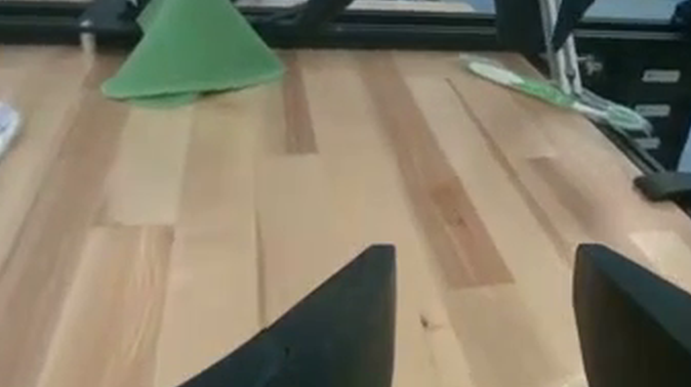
In this image, the depth of the spot at (468, 330) is roughly 32 cm.
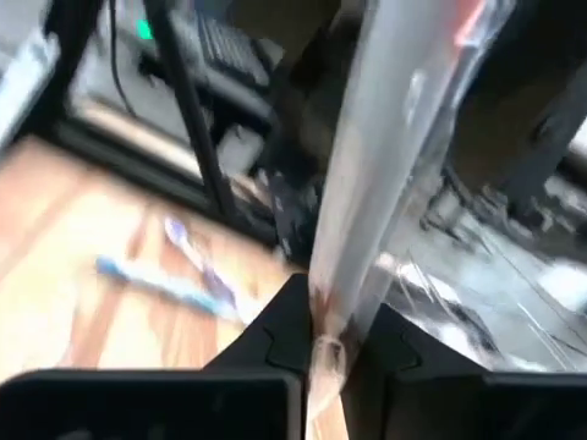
In this image, the depth of the spot at (259, 325) is roughly 7 cm.
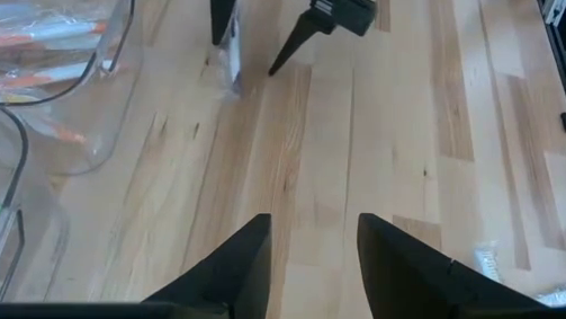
In this image, the depth of the spot at (53, 230) is roughly 26 cm.
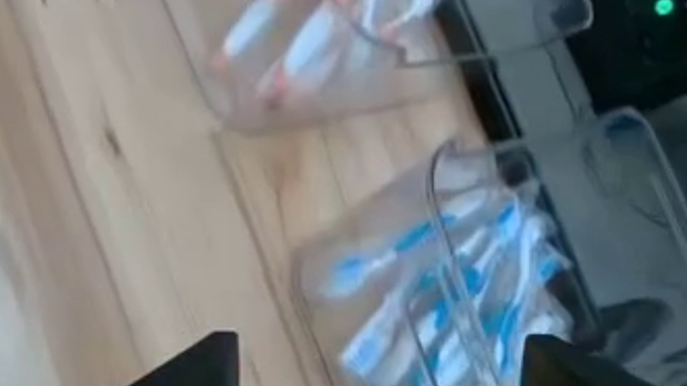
In this image, the depth of the spot at (580, 287) is roughly 51 cm.
